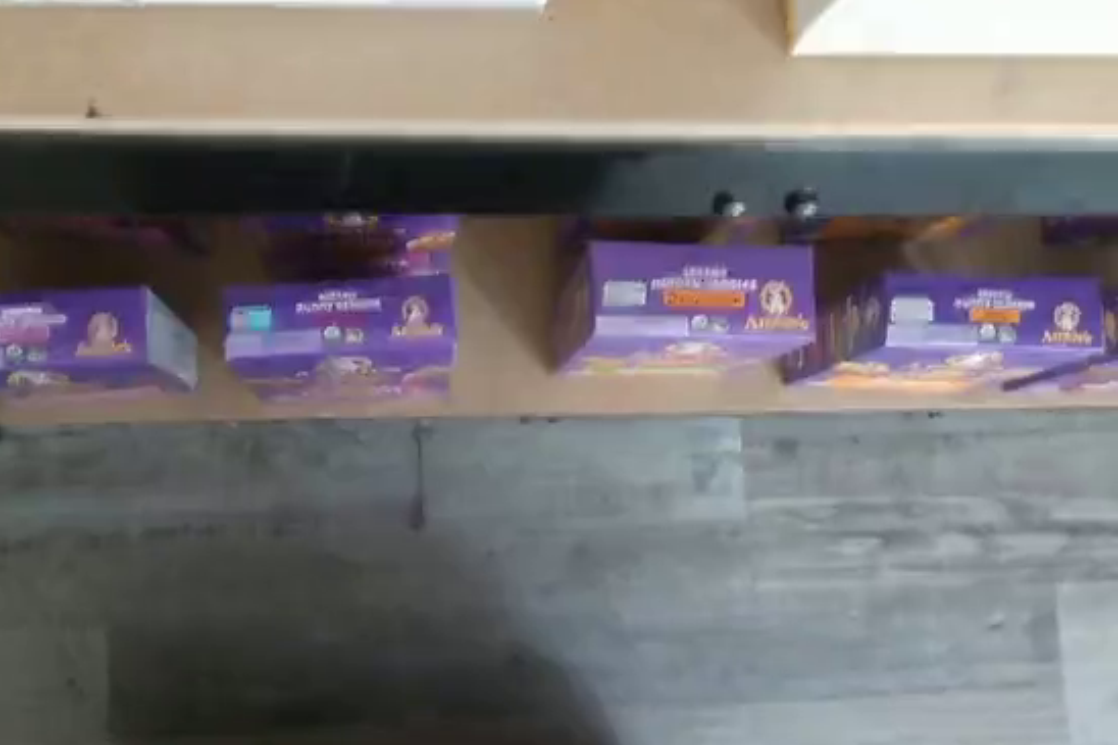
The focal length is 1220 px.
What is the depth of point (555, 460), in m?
1.013
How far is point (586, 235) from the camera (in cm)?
89.2
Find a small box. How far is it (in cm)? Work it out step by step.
Position in the image: (341, 339)
Endpoints: (225, 349), (455, 334)
Size in pixels = sqrt((455 - 225)^2 + (349 - 334)^2) = 230 px
True size: about 13.7 cm
Depth = focal length * true size / size in pixels = 1220 * 13.7 / 230 = 72.7 cm
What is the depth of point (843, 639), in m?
1.003
